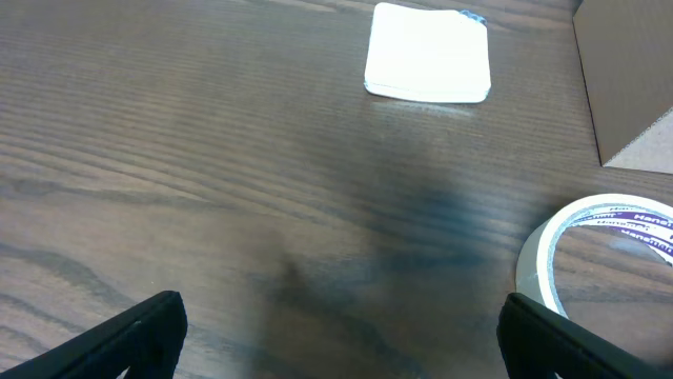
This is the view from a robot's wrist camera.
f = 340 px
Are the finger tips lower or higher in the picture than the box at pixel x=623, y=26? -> lower
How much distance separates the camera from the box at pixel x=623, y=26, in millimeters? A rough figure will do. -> 193
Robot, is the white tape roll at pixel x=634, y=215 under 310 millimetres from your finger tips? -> yes
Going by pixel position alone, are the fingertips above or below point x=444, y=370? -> above
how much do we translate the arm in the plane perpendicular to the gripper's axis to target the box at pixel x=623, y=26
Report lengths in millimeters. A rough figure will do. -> 162 to the right; 71 up
